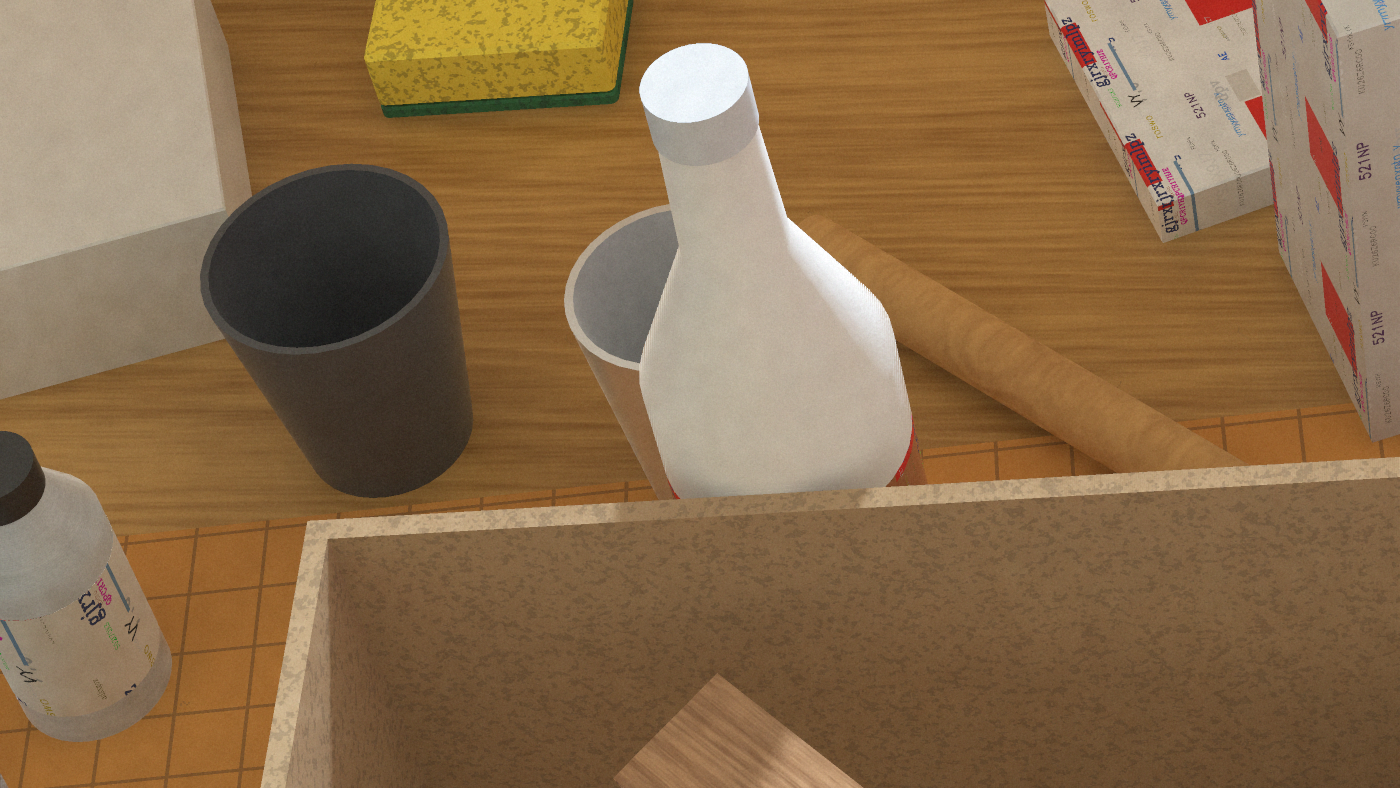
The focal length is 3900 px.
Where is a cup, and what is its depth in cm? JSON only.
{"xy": [339, 287], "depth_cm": 139.2}
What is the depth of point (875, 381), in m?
1.124
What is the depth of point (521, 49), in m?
1.472
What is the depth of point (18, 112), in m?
1.452
